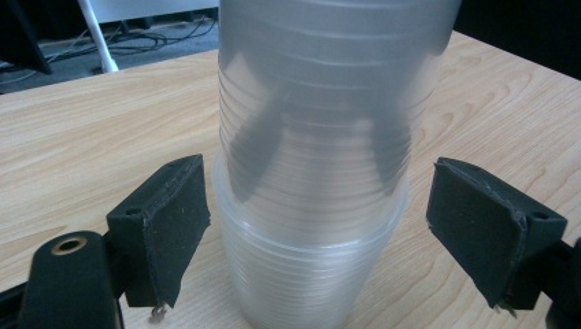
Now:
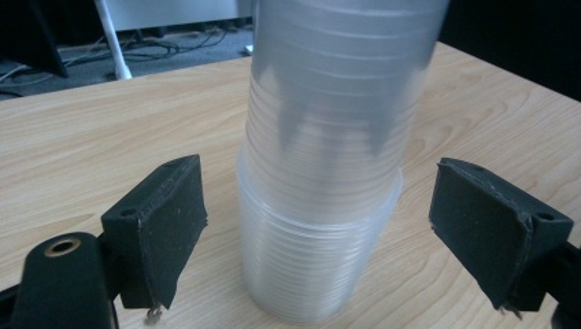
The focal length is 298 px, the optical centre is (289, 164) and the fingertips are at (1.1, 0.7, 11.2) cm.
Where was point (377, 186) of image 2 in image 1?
[381, 198]
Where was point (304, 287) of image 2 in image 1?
[299, 309]
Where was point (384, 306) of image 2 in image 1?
[388, 317]
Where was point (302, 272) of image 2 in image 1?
[295, 295]
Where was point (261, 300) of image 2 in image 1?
[253, 319]
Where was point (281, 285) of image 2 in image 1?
[273, 307]
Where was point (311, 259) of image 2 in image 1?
[305, 283]
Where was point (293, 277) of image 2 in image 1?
[286, 300]
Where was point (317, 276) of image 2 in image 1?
[312, 298]
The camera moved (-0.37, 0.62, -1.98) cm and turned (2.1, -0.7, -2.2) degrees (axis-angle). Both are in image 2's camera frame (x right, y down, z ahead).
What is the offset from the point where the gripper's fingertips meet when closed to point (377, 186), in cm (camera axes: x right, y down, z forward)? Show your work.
In image 1: (381, 198)
Lens distortion: small
Without the rotation = (381, 198) rotated by (-2.1, 0.7, 2.2) degrees = (384, 213)
Parallax in y = 213 - 186 = 27 px
Pixels from centre = 213 - 164 = 49 px
Depth = (focal length * move down - pixels from centre * move ahead) / parallax = (298 * 0.62 - 49 * (-1.98)) / 27 = (184.76 - (-97.02)) / 27 = 281.78 / 27 = 10.4 cm
Right of the camera = (x - centre x) * depth / focal length = (377 - 289) * 10.4 / 298 = 3.1 cm
Down from the camera = (y - centre y) * depth / focal length = (186 - 164) * 10.4 / 298 = 0.8 cm
From the fingertips = (right, down, depth) - fingertips = (3.1, 0.8, 10.4) - (1.1, 0.7, 11.2) = (2.0, 0.1, -0.8) cm
Between the fingers? maybe
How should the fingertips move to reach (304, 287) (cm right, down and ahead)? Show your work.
In image 1: (299, 309)
Lens distortion: small
Without the rotation = (299, 309) rotated by (-2.1, 0.7, 2.2) degrees = (297, 323)
Parallax in y = 323 - 287 = 36 px
Pixels from centre = 323 - 164 = 159 px
Depth = (focal length * move down - pixels from centre * move ahead) / parallax = (298 * 0.62 - 159 * (-1.98)) / 36 = (184.76 - (-314.82)) / 36 = 499.58 / 36 = 13.9 cm
Right of the camera = (x - centre x) * depth / focal length = (304 - 289) * 13.9 / 298 = 0.7 cm
Down from the camera = (y - centre y) * depth / focal length = (287 - 164) * 13.9 / 298 = 5.7 cm
From the fingertips = (right, down, depth) - fingertips = (0.7, 5.7, 13.9) - (1.1, 0.7, 11.2) = (-0.4, 5.0, 2.7) cm
Between the fingers? no
